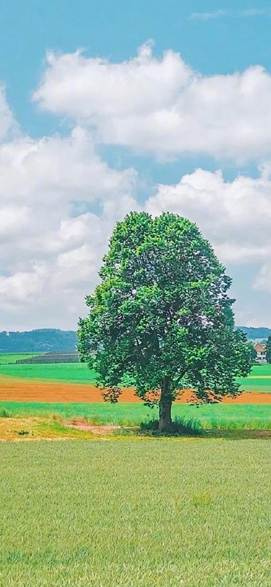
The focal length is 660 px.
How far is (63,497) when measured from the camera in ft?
58.8

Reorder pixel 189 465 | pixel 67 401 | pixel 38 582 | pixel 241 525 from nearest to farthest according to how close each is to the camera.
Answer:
1. pixel 38 582
2. pixel 241 525
3. pixel 189 465
4. pixel 67 401

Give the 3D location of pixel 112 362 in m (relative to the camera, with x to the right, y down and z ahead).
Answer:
(-1.45, 4.35, 41.39)

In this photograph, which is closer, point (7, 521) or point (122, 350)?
point (7, 521)

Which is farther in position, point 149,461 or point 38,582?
point 149,461

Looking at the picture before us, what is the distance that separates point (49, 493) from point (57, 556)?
7547 millimetres

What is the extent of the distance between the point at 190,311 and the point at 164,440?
787 cm

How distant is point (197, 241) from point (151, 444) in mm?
13498

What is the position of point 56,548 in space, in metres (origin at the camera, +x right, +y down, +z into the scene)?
(-1.40, 4.53, 11.92)

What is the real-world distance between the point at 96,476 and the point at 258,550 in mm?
11265

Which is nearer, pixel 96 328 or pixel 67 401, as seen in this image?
pixel 96 328

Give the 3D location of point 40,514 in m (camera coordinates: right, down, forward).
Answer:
(-2.18, 5.09, 15.41)

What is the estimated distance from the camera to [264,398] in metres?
77.2

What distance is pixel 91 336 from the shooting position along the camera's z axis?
42.5m

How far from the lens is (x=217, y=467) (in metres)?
25.6

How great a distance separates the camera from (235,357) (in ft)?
136

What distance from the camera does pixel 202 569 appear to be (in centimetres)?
1056

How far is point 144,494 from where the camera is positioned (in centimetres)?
1860

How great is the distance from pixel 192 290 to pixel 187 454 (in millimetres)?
12555

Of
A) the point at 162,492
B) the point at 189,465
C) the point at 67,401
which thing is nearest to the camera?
the point at 162,492

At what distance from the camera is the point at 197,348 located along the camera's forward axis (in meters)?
40.9

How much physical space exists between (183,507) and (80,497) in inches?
120

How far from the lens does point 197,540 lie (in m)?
12.7
